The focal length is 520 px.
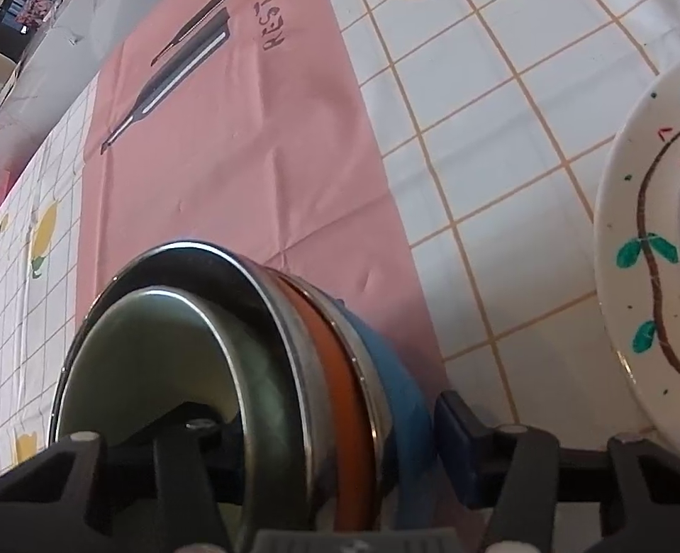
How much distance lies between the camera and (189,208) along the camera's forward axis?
0.310 meters

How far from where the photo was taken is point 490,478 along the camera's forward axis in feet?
0.307

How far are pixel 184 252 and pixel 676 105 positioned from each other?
0.150 metres

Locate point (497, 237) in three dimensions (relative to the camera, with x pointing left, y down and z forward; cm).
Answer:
(-5.5, -1.4, 18.2)

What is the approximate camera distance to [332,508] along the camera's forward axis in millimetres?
96

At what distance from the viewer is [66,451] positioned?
3.14 inches

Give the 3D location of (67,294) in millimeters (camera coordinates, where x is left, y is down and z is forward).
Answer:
(228, 15, 405)

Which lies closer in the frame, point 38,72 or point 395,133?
point 395,133

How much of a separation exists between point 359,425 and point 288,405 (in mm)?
15

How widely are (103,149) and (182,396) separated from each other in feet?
1.168

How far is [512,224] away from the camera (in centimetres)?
18.0

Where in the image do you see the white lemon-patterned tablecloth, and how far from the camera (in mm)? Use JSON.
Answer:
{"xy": [544, 35], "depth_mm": 189}

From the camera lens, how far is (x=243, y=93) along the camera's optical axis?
0.310m

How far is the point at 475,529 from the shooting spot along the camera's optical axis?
0.473ft

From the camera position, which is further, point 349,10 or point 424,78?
point 349,10

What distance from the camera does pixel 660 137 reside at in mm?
135

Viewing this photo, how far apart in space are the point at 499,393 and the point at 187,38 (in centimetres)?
36.7

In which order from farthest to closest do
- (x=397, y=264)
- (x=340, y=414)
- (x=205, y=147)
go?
(x=205, y=147) > (x=397, y=264) > (x=340, y=414)
